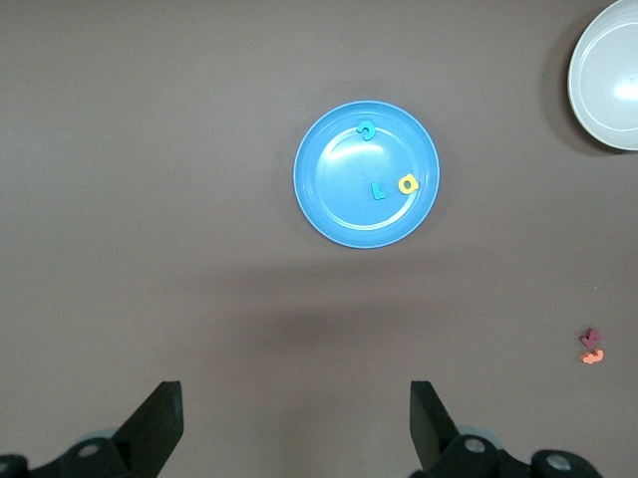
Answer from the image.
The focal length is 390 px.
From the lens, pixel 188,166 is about 21 in away.
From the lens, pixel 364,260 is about 22 in away.
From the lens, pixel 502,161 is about 21 in away.
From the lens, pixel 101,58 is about 20 in away.
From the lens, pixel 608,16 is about 20 in away.
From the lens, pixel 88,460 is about 4 in away.
